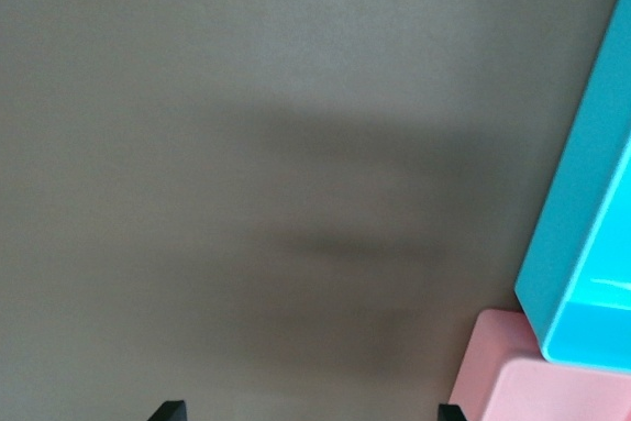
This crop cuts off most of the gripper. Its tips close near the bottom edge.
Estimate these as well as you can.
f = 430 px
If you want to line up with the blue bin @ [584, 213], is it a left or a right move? Easy: right.
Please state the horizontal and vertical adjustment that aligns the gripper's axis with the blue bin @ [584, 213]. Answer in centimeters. Shift 20 centimetres to the right and 8 centimetres up.
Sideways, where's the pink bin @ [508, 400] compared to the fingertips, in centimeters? That's 21 centimetres to the right.
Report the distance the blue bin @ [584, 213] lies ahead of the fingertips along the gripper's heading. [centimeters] Approximately 17 centimetres.
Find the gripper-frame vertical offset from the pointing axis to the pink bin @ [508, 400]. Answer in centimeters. Move 15 centimetres down.
